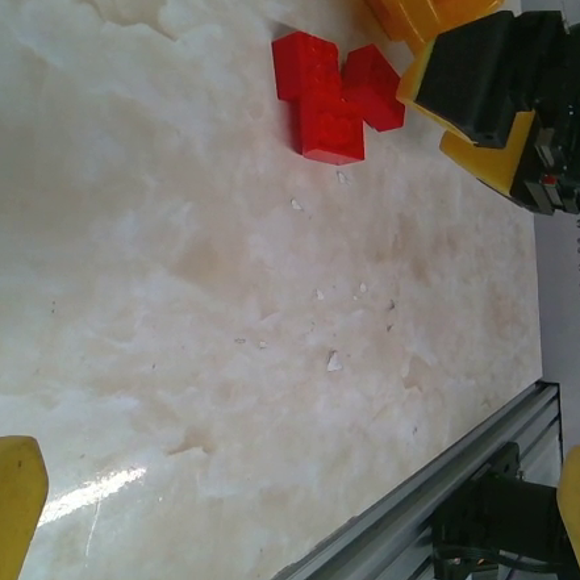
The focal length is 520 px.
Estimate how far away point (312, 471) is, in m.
0.29
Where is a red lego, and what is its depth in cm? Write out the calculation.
Position in the image: (370, 79)
Edge pixels: (349, 57), (401, 125)
Size in pixels = √((401 − 349)² + (125 − 57)²) = 86 px
Actual size ≈ 5.5 cm
Depth = focal length × actual size ÷ size in pixels = 520 × 5.5 ÷ 86 = 33.3 cm
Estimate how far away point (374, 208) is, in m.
0.36
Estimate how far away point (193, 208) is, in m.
0.24
